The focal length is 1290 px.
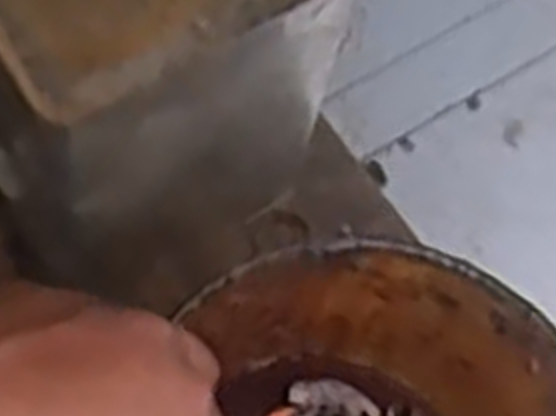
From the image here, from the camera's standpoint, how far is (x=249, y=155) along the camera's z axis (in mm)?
653

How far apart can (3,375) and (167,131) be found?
20.1 cm

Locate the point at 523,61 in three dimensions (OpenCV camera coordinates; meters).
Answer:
(0.306, -0.186, 1.661)

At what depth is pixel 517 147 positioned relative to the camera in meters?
1.594

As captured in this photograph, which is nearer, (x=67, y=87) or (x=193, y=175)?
(x=67, y=87)

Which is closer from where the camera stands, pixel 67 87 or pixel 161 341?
pixel 161 341

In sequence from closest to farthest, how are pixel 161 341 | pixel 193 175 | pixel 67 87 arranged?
pixel 161 341 → pixel 67 87 → pixel 193 175

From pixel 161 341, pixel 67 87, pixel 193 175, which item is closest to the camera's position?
pixel 161 341

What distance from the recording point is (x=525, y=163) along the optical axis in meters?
1.582

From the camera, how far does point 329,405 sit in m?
0.528

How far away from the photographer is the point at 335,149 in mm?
768

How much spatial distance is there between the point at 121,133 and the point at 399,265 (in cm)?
13.0

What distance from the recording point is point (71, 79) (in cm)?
50.2

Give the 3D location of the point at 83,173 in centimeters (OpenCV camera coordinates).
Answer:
(-8.3, -1.5, 54.8)

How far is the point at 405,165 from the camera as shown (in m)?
1.569

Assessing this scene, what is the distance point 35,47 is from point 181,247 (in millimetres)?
231

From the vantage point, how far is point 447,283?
1.829ft

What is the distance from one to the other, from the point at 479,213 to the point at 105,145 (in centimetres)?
106.4

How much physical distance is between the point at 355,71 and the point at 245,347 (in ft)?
3.364

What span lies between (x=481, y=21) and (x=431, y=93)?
13.2 centimetres

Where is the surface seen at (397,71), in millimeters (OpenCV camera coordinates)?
(147, -171, 1631)

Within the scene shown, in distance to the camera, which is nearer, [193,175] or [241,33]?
[241,33]

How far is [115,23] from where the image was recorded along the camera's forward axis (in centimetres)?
51.9
